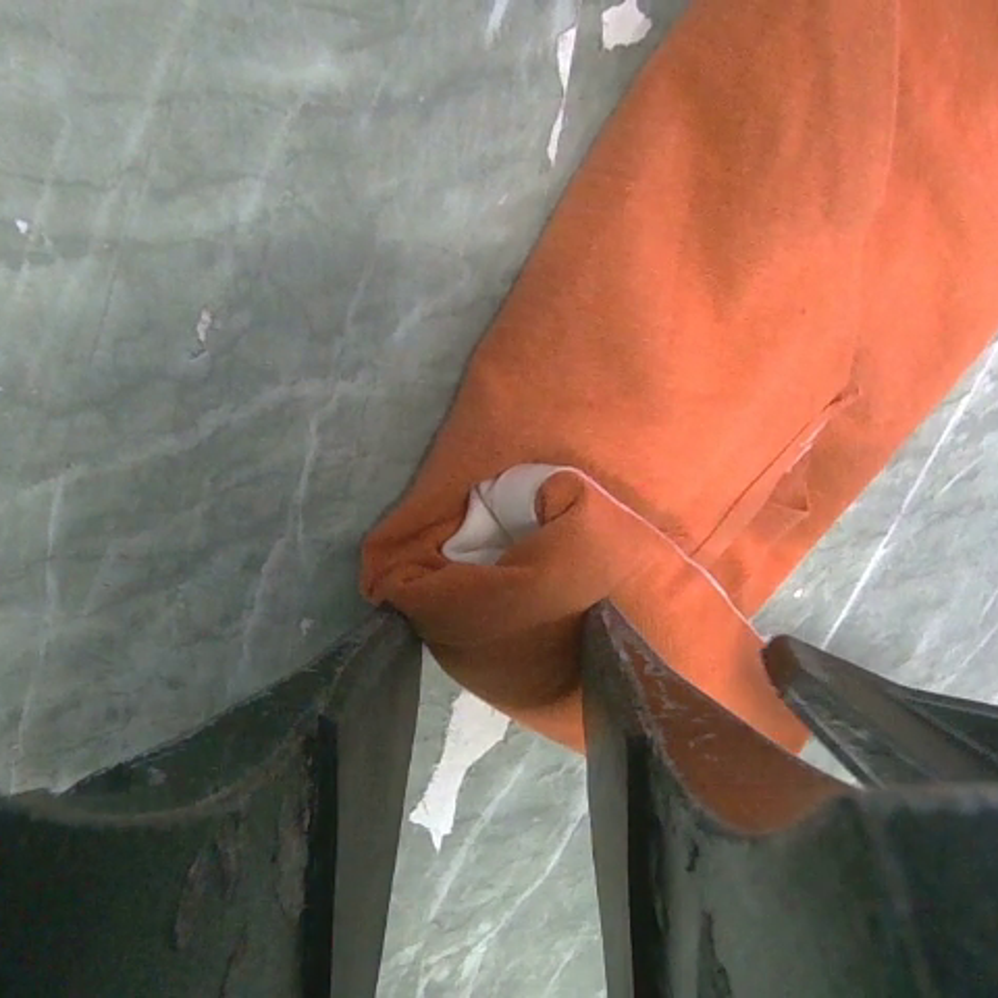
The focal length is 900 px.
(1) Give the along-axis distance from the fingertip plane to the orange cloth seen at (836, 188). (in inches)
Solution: ~2.0in.
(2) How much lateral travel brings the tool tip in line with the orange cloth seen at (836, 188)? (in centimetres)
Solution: 5.5cm to the right.
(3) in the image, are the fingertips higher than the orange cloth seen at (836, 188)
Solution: No.
